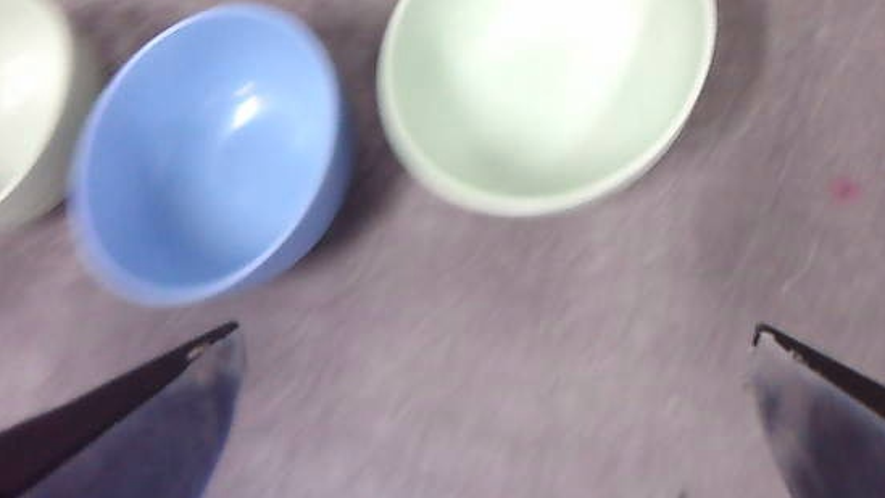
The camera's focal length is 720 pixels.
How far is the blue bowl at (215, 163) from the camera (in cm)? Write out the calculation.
Actual span ≈ 13.8 cm
Edges: (71, 192), (346, 114)
Apparent span = sqrt((346 - 71)^2 + (192 - 114)^2) = 286 px
Distance = focal length * actual span / apparent span = 720 * 13.8 / 286 = 34.7 cm
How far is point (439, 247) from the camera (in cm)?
34.0
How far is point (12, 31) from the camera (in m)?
0.42
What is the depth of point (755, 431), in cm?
27.6
